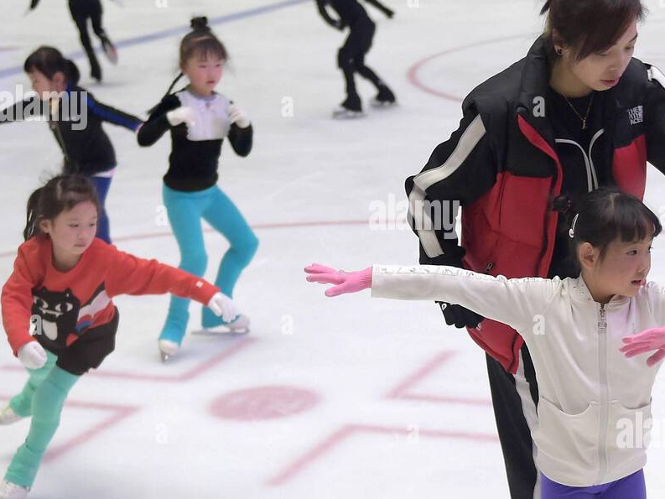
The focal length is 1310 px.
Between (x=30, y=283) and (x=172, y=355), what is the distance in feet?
5.69

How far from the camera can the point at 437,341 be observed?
6284 mm

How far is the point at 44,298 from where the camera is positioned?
4661 mm

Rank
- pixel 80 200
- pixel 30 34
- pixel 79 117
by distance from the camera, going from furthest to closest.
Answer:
1. pixel 30 34
2. pixel 79 117
3. pixel 80 200

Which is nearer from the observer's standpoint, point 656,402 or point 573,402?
point 573,402

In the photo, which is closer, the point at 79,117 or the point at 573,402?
the point at 573,402

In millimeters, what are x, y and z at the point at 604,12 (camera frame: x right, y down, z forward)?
(635, -555, 3035)

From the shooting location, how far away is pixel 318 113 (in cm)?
1214

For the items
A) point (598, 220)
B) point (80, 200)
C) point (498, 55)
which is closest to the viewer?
point (598, 220)

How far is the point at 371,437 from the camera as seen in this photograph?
17.2 ft

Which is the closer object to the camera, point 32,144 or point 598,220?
point 598,220

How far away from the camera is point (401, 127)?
1130 cm

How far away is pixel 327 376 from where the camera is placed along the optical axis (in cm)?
596

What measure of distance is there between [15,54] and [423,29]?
514 cm

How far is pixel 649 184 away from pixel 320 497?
499 centimetres

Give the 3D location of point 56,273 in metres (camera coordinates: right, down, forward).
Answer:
(-0.97, 0.09, 4.69)

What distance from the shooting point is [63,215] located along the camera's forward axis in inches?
179

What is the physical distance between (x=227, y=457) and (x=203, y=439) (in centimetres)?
23

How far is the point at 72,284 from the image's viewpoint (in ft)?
15.4

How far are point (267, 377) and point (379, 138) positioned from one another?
17.0 feet

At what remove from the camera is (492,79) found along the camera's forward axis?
11.0 feet

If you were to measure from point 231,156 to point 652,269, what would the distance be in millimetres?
4308

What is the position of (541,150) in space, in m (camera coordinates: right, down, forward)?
(0.51, -0.24, 3.19)
